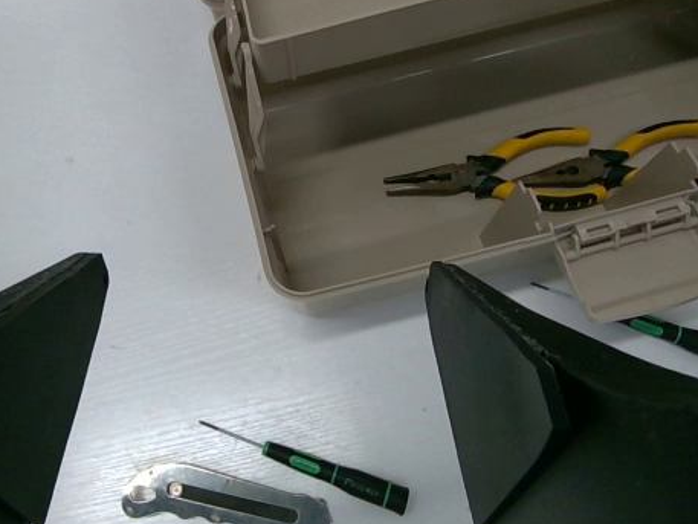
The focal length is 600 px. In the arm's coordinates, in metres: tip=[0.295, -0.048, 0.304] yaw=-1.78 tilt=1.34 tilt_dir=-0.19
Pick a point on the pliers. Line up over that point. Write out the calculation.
Pliers: at (449, 179)
Where the gripper would land: (302, 418)
Error right in the image ≈ 0.114 m
Error up in the image ≈ 0.174 m
Image right, in the arm's axes = (cos(yaw), sin(yaw)) = (cos(-1.78), sin(-1.78)) = (-0.208, -0.978)
Image up, in the arm's axes = (-sin(yaw), cos(yaw)) = (0.978, -0.208)
Move = error right × image right + error up × image up = 0.114 × (-0.208, -0.978) + 0.174 × (0.978, -0.208) = (0.146, -0.148) m
Goal = tip + move = (0.295, -0.048) + (0.146, -0.148) = (0.441, -0.196) m
Length of the move = √(0.146² + (-0.148)²) = 0.208 m
Lined up before the move (within 0.02 m)? 0.208 ≥ 0.02, so no
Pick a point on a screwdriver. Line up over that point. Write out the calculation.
Screwdriver: at (355, 481)
Where the gripper would land: (302, 418)
Error right in the image ≈ 0.034 m
Error up in the image ≈ -0.040 m
Image right, in the arm's axes = (cos(yaw), sin(yaw)) = (cos(-1.78), sin(-1.78)) = (-0.208, -0.978)
Image up, in the arm's axes = (-sin(yaw), cos(yaw)) = (0.978, -0.208)
Move = error right × image right + error up × image up = 0.034 × (-0.208, -0.978) + (-0.040) × (0.978, -0.208) = (-0.046, -0.025) m
Goal = tip + move = (0.295, -0.048) + (-0.046, -0.025) = (0.249, -0.073) m
Length of the move = √((-0.046)² + (-0.025)²) = 0.052 m
Lined up before the move (within 0.02 m)? 0.052 ≥ 0.02, so no
